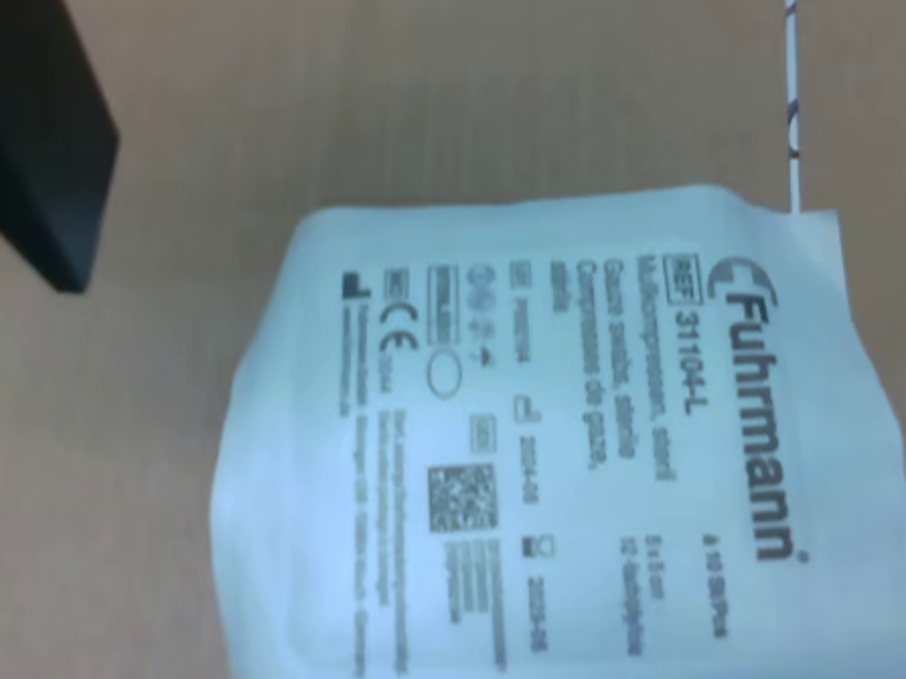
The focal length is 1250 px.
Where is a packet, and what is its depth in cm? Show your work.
Pixel: (586, 461)
Endpoints: (213, 483), (903, 442)
Apparent size = √((903 − 213)² + (483 − 442)²) = 691 px
Physical size ≈ 8.8 cm
Distance from the camera = focal length × physical size ÷ apparent size = 1250 × 8.8 ÷ 691 = 15.9 cm
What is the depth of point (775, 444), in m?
0.158
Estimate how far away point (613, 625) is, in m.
0.150
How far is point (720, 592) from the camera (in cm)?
15.1
